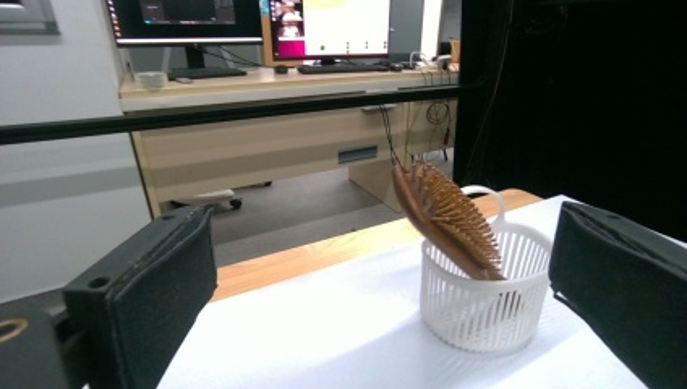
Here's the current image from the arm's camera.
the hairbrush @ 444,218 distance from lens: 10.6 inches
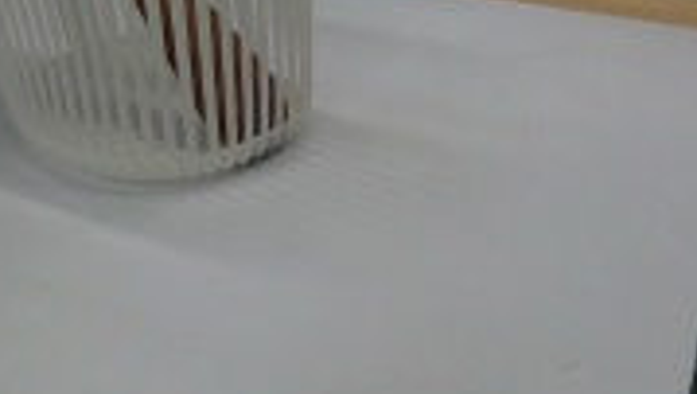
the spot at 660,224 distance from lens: 11.1 inches
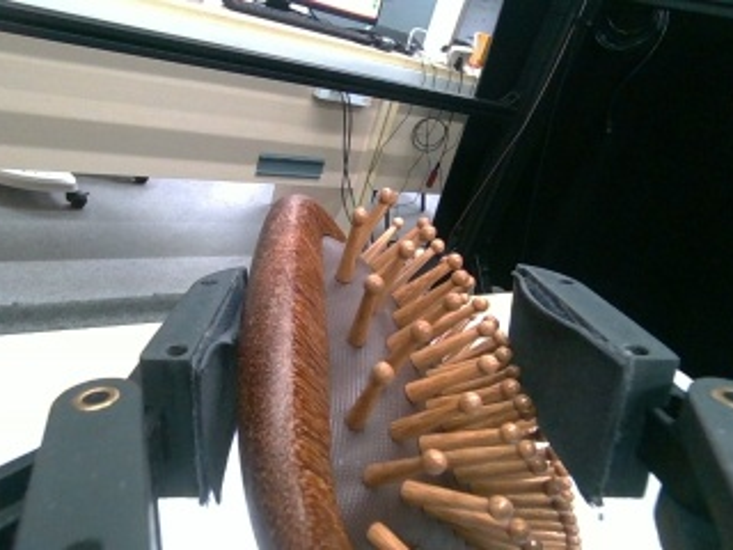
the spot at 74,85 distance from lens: 40.8 inches
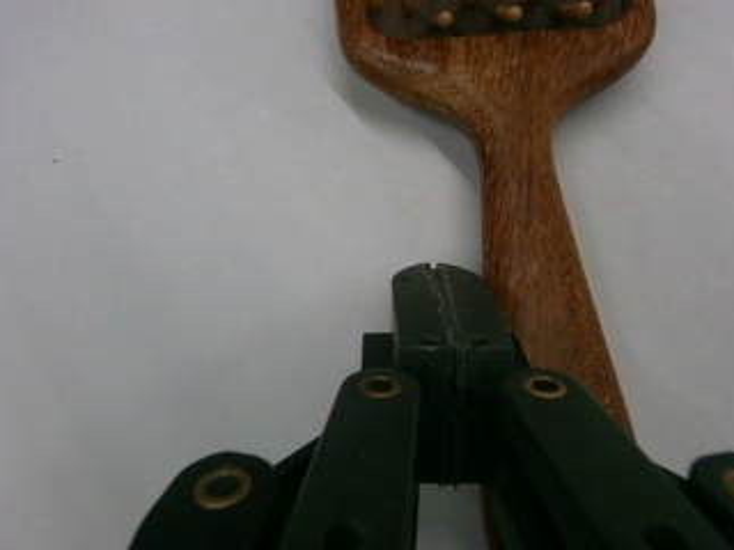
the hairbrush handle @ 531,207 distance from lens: 4.1 inches
